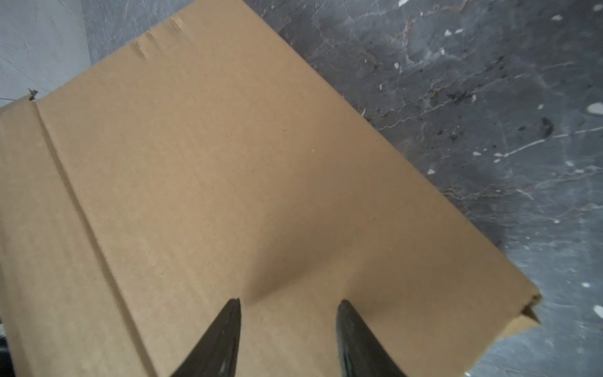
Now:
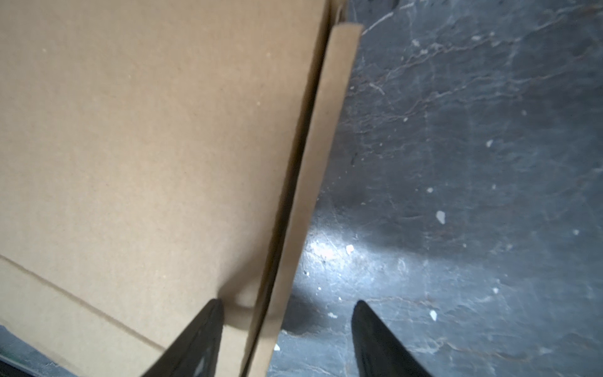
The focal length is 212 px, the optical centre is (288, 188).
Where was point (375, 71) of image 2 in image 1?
[523, 180]
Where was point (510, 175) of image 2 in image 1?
out of view
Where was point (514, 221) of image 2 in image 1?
out of view
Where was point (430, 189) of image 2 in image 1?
[587, 285]
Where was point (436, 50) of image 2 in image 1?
[595, 170]
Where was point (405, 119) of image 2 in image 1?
[557, 221]
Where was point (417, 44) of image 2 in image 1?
[573, 164]
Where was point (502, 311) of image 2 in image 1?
out of view
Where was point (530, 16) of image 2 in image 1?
out of view
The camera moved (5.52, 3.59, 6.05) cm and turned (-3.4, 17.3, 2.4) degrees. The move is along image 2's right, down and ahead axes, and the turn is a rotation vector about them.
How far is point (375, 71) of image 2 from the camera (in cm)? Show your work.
In image 1: (523, 180)
Lens distortion: small, but non-square pixels can throw off triangulation
Depth by eye ≈ 10.5 cm
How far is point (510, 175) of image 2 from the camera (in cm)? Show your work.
In image 1: out of view, so can't triangulate
Depth by eye ≈ 9.9 cm
